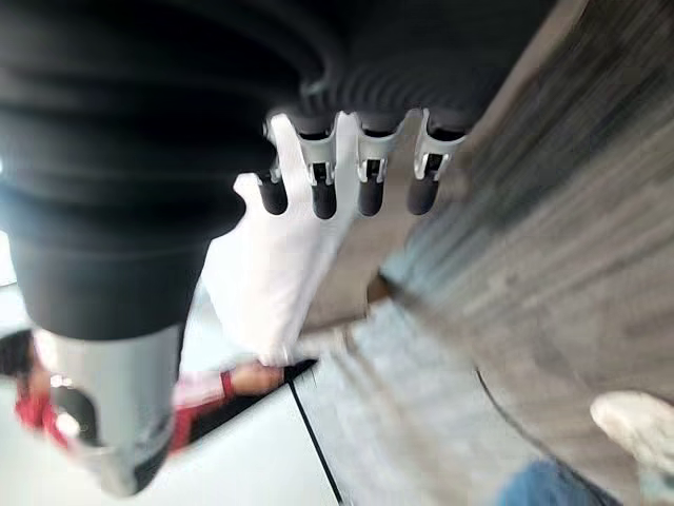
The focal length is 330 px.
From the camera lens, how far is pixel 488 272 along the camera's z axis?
80.9 centimetres

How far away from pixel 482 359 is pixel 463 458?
1.431ft

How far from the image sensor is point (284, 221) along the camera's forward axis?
0.38m

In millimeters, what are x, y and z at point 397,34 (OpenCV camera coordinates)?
(14, -44, 63)

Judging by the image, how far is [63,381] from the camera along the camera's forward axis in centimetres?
8.2

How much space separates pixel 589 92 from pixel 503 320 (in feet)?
1.63

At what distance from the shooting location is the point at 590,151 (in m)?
0.57

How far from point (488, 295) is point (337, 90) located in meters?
0.87

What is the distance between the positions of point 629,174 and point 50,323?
29.22 inches

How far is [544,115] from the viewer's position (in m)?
0.61

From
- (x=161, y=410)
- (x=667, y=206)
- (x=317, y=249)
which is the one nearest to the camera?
(x=161, y=410)

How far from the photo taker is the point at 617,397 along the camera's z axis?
2.109 feet

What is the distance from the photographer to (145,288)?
7.4cm

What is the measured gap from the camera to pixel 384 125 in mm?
113

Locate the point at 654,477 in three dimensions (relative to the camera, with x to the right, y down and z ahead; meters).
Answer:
(0.579, 0.361, 0.561)

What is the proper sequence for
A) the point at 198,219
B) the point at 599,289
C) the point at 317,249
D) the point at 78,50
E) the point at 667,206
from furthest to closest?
the point at 599,289
the point at 667,206
the point at 317,249
the point at 198,219
the point at 78,50

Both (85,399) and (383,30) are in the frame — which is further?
(85,399)

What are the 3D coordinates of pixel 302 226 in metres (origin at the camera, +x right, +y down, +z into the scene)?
(-0.022, -0.051, 0.391)

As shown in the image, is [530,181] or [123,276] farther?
[530,181]

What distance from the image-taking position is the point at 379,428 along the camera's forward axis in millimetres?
1565

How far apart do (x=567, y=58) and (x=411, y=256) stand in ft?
1.88

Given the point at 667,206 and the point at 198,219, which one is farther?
the point at 667,206

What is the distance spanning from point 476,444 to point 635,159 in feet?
2.92
